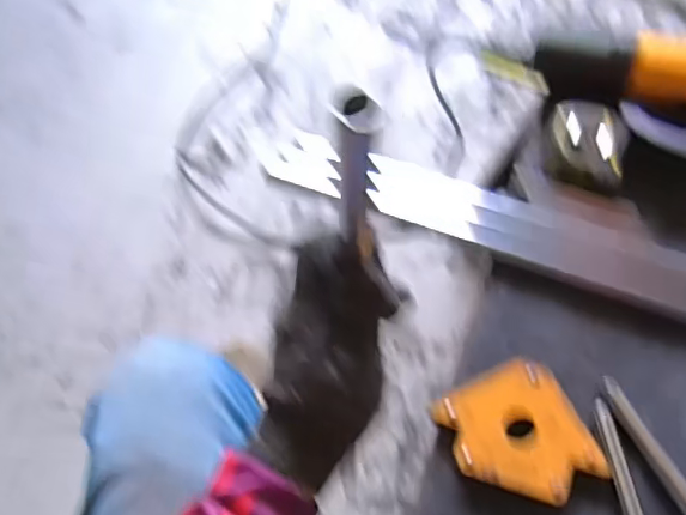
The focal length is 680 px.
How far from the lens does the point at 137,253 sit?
1.09m

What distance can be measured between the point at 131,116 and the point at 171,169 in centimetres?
13.7

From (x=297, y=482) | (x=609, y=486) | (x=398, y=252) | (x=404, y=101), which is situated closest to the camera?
(x=297, y=482)

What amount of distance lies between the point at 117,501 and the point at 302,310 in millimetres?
196

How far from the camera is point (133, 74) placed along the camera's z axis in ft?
4.00

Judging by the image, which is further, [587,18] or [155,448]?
[587,18]

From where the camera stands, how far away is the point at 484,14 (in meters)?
1.24

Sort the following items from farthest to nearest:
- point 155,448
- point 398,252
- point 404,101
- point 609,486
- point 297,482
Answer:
point 404,101, point 398,252, point 609,486, point 155,448, point 297,482

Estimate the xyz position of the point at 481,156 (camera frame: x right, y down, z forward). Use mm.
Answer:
(231, -168, 1138)

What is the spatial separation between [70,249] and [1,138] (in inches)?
9.78

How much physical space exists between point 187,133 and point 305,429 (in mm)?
889

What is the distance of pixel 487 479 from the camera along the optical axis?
550 millimetres

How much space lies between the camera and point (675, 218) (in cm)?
66.3

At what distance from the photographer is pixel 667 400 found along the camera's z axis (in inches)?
23.55

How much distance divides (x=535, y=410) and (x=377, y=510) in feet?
1.44

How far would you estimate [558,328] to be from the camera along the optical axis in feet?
2.04

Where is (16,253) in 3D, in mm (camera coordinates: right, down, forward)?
(-521, -6, 1105)

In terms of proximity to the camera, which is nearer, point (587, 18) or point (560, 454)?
point (560, 454)

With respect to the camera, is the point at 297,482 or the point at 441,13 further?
the point at 441,13

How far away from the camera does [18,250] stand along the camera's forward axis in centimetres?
110.6

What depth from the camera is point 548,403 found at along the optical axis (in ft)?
1.89

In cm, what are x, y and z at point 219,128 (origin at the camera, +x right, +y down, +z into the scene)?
(-20.9, -21.8, 117.7)

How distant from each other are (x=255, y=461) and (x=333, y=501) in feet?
1.95
